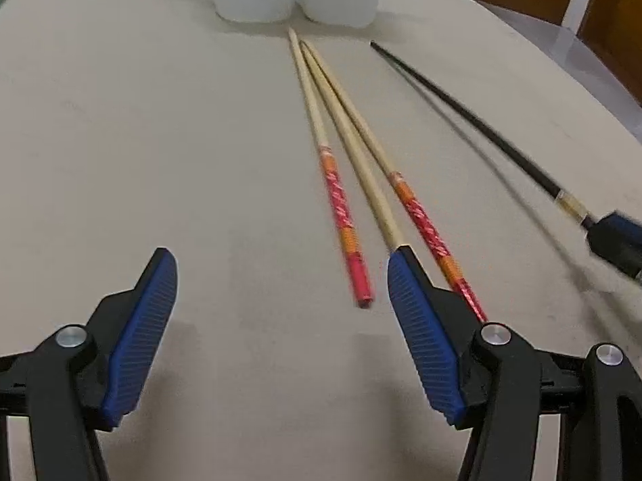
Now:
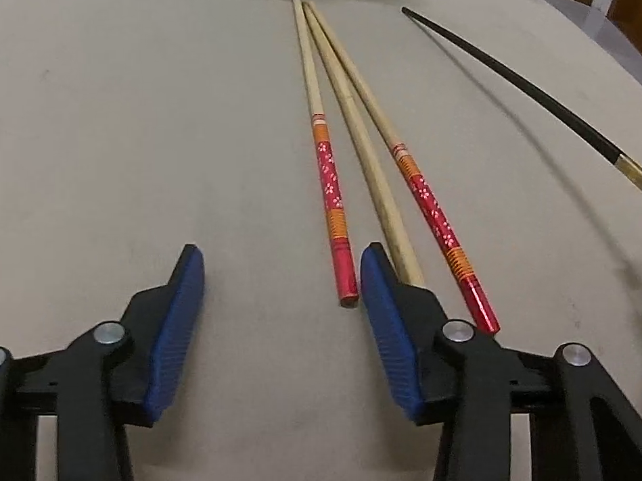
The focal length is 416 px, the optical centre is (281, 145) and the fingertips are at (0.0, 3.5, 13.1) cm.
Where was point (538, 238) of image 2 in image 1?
[515, 252]
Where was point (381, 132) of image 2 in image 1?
[379, 161]
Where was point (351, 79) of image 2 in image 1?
[349, 114]
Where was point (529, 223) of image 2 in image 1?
[507, 240]
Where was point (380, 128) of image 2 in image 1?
[377, 158]
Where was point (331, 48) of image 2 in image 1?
[329, 86]
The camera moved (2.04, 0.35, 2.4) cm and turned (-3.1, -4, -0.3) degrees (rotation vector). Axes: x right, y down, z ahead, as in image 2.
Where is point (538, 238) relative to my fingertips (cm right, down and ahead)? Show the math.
Match in image 1: (515, 252)
Lens distortion: large, but it has little effect on this depth
Without the rotation = (515, 252) rotated by (3.1, 4, 0.3) degrees = (551, 234)
Disparity in x = 551 - 538 = 13 px
Pixels from centre = 551 - 281 = 270 px
Depth = (focal length * move right - pixels from centre * move ahead) / disparity = (416 * 2.04 - 270 * 2.4) / 13 = (848.64 - 648) / 13 = 200.64 / 13 = 15.4 cm
Right of the camera ~ 11.2 cm
Down from the camera ~ 4.1 cm
From the fingertips = (right, down, depth) - fingertips = (11.2, 4.1, 15.4) - (0.0, 3.5, 13.1) = (11.2, 0.6, 2.3) cm
Is that point where the fingertips would close? no
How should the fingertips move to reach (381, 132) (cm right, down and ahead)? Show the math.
Match in image 1: (379, 161)
Lens distortion: small
Without the rotation = (379, 161) rotated by (3.1, 4, 0.3) degrees = (410, 139)
Disparity in x = 410 - 381 = 29 px
Pixels from centre = 410 - 281 = 129 px
Depth = (focal length * move right - pixels from centre * move ahead) / disparity = (416 * 2.04 - 129 * 2.4) / 29 = (848.64 - 309.6) / 29 = 539.04 / 29 = 18.6 cm
Right of the camera = (x - centre x) * depth / focal length = (381 - 281) * 18.6 / 416 = 4.5 cm
Down from the camera = (y - centre y) * depth / focal length = (132 - 145) * 18.6 / 416 = -0.6 cm
From the fingertips = (right, down, depth) - fingertips = (4.5, -0.6, 18.6) - (0.0, 3.5, 13.1) = (4.5, -4.1, 5.5) cm
Is that point where the fingertips would close? no
